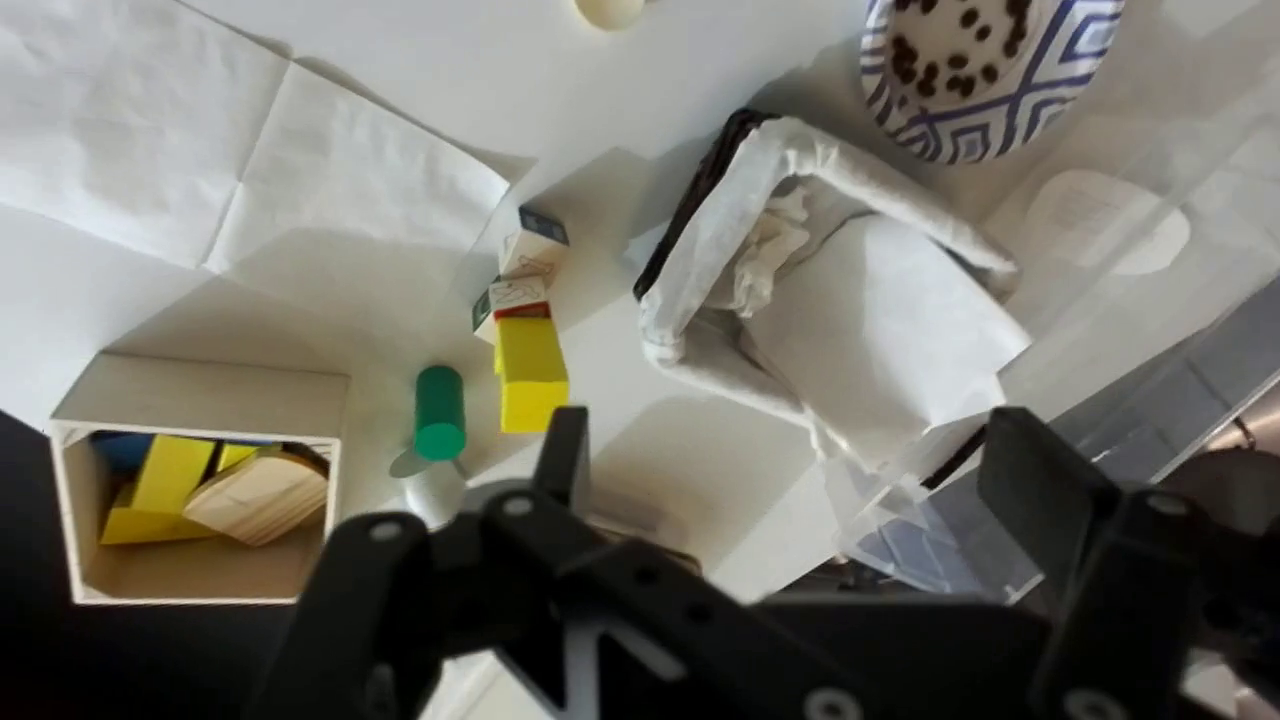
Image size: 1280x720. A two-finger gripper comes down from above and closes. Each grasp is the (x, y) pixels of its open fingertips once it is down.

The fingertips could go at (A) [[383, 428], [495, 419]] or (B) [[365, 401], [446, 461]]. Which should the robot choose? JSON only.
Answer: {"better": "A", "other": "slips"}

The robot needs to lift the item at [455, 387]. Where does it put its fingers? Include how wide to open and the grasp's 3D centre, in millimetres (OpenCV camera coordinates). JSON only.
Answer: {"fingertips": [[396, 411], [481, 409]], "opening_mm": 49, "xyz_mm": [-123, 28, 440]}

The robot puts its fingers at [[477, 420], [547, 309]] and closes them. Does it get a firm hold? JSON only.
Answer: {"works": true}

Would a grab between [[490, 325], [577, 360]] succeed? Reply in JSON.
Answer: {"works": true}

